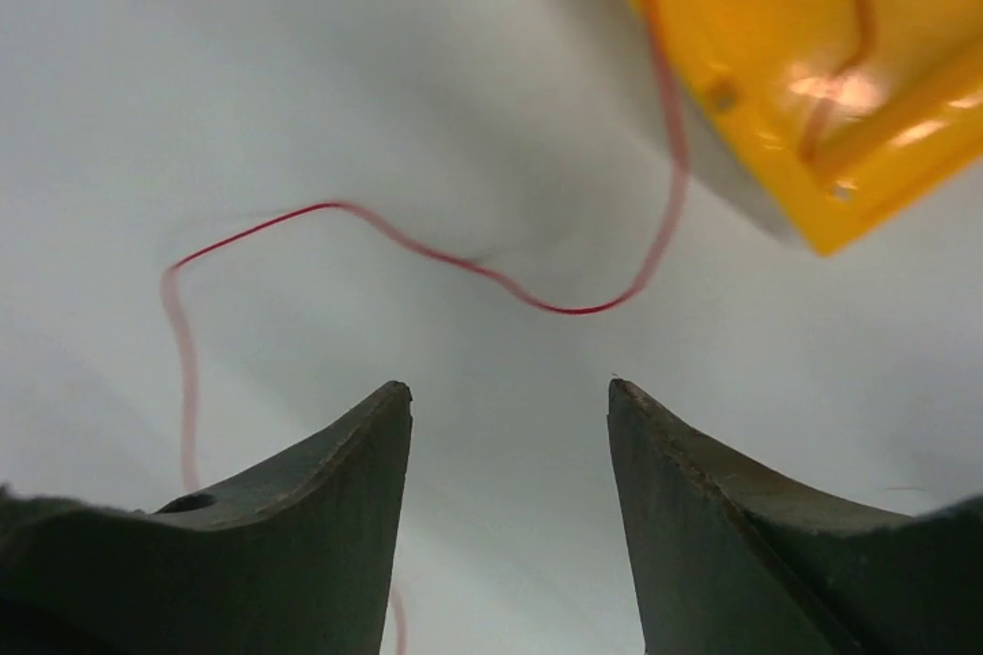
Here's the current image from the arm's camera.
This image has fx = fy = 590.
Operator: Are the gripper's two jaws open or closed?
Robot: Open
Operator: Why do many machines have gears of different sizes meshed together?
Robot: Meshing gears of different sizes lets a machine trade speed for turning force, or the other way round.
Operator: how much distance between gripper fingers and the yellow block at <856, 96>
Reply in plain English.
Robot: The gap from the gripper tips to the yellow block at <856, 96> is around 15.0 cm.
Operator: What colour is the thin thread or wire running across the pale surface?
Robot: Red
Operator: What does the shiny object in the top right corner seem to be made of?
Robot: It seems to be made of glossy plastic.
